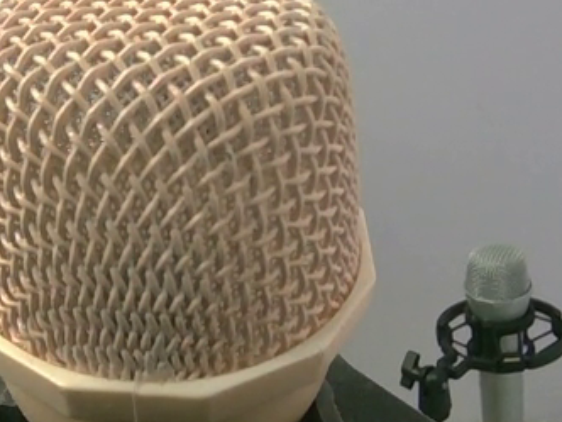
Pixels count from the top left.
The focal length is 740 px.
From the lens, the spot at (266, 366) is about 7.3 cm away.
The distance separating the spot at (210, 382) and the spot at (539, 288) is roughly 80.3 cm.
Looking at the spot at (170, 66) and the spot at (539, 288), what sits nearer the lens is the spot at (170, 66).
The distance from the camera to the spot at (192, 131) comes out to 6.7 cm.
